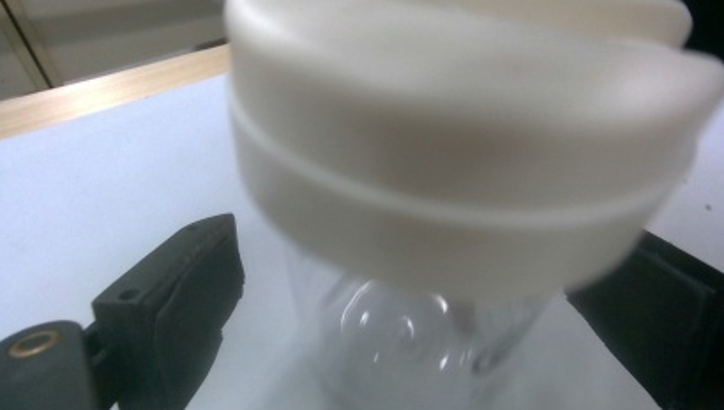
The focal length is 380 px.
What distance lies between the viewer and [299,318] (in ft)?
0.477

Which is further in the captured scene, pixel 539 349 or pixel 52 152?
pixel 52 152

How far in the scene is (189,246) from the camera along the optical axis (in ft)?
0.252

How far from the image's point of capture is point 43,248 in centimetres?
16.4

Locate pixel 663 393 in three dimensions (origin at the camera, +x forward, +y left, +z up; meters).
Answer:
(0.067, -0.053, -0.033)

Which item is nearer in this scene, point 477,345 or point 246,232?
point 477,345

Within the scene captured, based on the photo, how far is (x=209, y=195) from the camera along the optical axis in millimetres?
192

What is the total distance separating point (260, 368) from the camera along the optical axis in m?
0.131

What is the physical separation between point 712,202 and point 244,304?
24.9 centimetres

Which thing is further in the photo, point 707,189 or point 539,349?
point 707,189

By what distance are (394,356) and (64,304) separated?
126 millimetres

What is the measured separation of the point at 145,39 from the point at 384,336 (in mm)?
1472

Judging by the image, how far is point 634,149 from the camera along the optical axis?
0.790ft

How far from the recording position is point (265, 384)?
0.127 meters

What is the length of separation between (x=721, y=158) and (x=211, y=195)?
12.14 inches

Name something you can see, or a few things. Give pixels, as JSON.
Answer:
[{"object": "wide white lid", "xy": [468, 154]}, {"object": "clear plastic bottle", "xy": [407, 345]}]

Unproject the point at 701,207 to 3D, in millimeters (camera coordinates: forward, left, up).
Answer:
(204, -184, -1)

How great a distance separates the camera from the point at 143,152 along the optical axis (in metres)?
0.215
